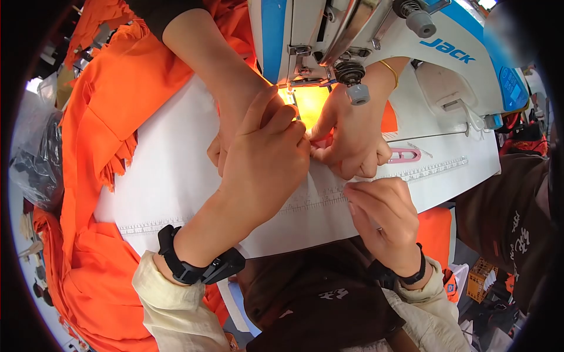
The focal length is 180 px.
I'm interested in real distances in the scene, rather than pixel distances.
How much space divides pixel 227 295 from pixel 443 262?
2.881 feet

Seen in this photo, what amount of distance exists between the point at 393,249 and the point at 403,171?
0.465 feet

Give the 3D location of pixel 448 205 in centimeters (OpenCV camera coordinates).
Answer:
(67.1, 8.8, 51.6)

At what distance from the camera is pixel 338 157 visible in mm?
190

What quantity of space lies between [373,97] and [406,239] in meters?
0.147

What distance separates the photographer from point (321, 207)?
0.243 metres

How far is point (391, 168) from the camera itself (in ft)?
0.795

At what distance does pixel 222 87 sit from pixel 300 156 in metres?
0.110

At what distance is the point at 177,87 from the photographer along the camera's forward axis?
210 millimetres

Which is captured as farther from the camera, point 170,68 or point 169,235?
point 170,68

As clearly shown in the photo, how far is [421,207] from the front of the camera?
245mm

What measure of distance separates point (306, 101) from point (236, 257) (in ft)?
0.748

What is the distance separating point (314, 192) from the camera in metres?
0.241

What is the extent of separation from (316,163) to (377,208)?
0.108 m

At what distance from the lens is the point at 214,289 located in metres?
0.638

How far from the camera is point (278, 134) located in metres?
0.154

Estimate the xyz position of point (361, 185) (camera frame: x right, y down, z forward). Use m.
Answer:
(0.082, 0.002, 0.185)

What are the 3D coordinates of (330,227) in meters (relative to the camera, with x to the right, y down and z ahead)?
(0.063, 0.061, 0.242)

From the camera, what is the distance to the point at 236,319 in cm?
50.4
